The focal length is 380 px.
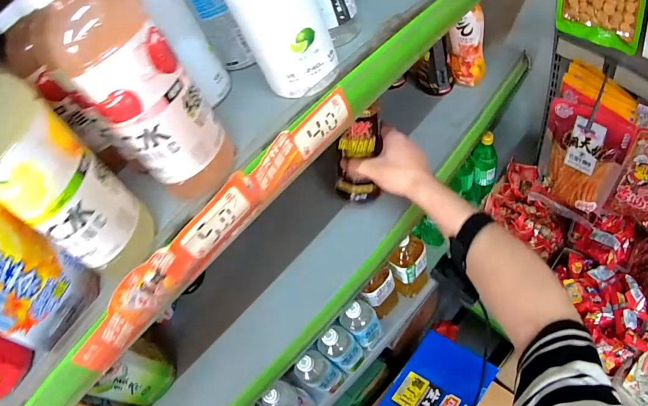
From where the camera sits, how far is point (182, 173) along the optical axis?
0.25 metres

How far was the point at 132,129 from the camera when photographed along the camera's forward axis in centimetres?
21.5

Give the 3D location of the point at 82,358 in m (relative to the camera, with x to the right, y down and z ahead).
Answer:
(-0.186, 0.121, 0.232)

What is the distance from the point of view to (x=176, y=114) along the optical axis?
22.5 centimetres

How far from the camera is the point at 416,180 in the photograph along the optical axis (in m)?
0.44

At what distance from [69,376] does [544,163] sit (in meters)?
0.80

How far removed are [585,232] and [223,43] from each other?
850 millimetres

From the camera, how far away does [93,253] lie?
0.727 ft

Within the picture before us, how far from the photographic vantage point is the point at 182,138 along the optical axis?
23.6cm

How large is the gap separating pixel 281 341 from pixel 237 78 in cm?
34.2

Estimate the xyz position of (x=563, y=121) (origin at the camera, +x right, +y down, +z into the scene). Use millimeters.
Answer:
(429, -148, 565)

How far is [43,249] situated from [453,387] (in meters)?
0.75

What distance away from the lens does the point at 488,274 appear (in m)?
0.36

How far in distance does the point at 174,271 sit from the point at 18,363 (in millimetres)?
163

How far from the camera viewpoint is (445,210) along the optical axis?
41.6 centimetres

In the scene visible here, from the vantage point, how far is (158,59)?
0.20 m

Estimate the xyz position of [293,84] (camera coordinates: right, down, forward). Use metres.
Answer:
(-0.024, -0.099, 0.303)
